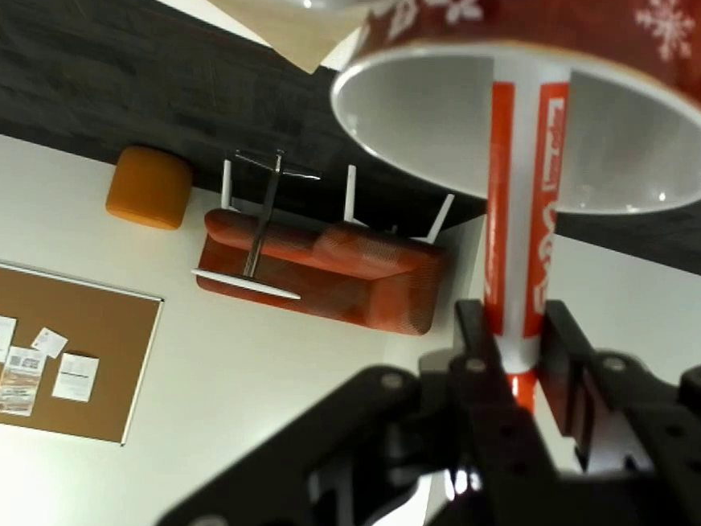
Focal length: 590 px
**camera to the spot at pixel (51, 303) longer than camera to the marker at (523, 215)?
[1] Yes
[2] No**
[1] Yes

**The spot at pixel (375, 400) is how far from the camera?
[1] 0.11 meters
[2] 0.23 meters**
[1] 0.11 meters

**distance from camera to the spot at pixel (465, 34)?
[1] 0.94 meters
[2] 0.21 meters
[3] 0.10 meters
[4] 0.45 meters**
[3] 0.10 meters

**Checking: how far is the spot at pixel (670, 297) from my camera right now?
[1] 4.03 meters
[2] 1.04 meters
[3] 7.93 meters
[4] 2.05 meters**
[1] 4.03 meters

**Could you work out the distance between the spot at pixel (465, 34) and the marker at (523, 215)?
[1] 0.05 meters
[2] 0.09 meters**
[1] 0.05 meters

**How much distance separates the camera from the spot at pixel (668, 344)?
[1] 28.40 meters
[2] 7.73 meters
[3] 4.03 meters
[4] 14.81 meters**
[3] 4.03 meters

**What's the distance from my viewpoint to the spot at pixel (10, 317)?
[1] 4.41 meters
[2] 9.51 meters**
[1] 4.41 meters

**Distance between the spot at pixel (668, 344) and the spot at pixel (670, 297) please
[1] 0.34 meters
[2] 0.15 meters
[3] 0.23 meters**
[1] 0.34 meters

